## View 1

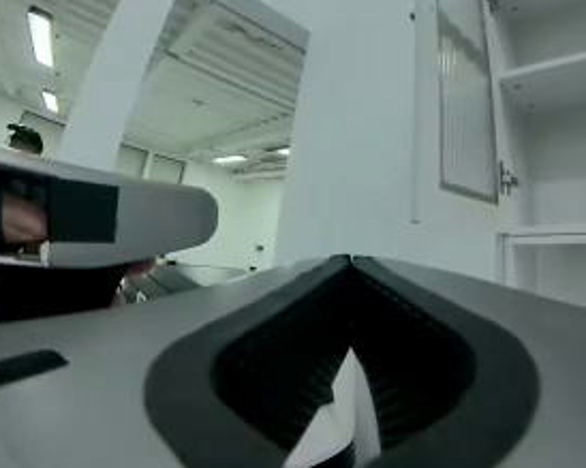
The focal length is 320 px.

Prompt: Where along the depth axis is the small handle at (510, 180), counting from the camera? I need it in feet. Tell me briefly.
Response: About 1.8 ft.

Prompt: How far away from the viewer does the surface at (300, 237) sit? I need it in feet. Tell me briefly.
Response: Approximately 4.8 ft.

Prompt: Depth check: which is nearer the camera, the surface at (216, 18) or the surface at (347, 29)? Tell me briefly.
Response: It's the surface at (347, 29).

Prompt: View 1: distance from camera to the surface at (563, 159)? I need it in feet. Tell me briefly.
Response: Looks like 2.0 ft.

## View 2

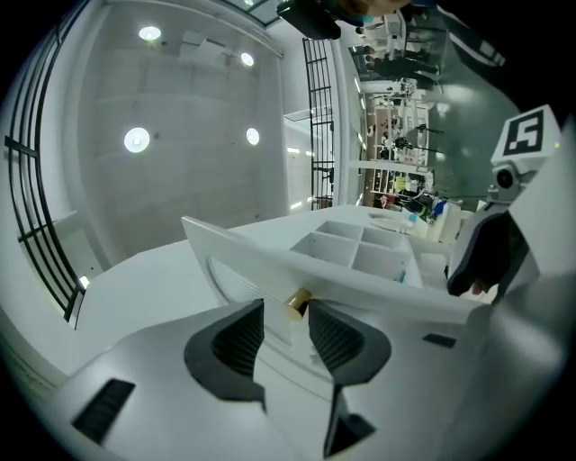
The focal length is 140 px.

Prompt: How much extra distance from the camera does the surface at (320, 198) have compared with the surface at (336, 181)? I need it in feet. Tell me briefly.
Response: Around 3.0 ft deeper.

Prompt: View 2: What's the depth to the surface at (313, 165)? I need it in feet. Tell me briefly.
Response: Its depth is about 16.9 ft.

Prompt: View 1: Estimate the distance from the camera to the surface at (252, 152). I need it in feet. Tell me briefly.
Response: Somewhere near 18.2 ft.

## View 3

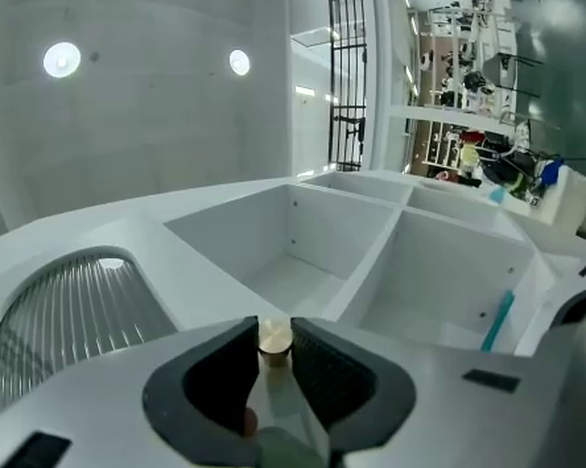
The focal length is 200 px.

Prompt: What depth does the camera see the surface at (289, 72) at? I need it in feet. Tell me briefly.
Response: It's roughly 14.0 ft from the lens.

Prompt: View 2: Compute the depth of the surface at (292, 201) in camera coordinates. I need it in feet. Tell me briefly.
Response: Around 21.5 ft.

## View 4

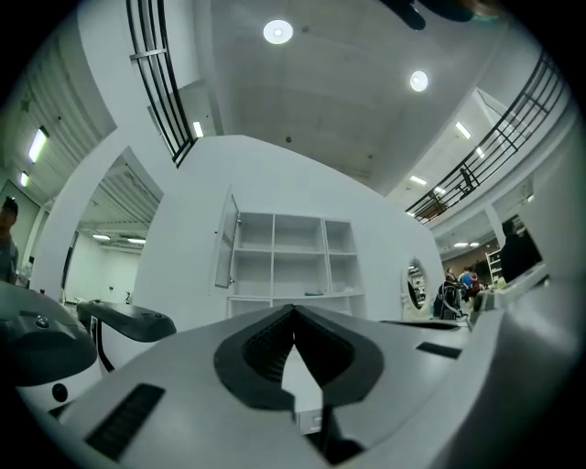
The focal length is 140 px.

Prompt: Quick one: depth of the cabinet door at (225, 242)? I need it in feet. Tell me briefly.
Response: About 2.5 ft from the camera.

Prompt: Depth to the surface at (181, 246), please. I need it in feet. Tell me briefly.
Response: 3.7 ft.

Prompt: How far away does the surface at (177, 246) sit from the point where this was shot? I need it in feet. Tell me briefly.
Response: Somewhere near 3.7 ft.

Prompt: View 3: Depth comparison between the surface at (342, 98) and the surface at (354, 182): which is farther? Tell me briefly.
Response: The surface at (342, 98), I'd say.

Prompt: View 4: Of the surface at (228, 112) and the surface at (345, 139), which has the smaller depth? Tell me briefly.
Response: The surface at (228, 112) is the nearer one.

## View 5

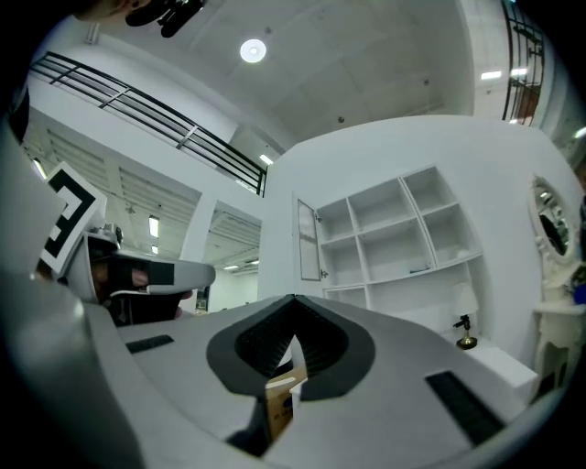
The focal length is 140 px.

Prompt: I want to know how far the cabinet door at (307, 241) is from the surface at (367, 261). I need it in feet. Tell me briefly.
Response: Close to 1.7 ft.

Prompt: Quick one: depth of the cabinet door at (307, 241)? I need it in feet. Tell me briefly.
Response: The camera is 3.0 ft from the cabinet door at (307, 241).

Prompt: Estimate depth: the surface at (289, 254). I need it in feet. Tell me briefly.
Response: 5.2 ft or so.

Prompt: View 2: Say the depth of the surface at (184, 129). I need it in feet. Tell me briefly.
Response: The depth is 10.2 ft.

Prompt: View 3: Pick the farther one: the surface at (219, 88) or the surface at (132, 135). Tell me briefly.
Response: It's the surface at (219, 88).

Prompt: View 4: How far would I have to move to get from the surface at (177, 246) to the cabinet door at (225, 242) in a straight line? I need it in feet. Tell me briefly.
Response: Around 2.7 ft, point to point.

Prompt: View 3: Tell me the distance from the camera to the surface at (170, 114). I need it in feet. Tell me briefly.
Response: Looks like 11.9 ft.

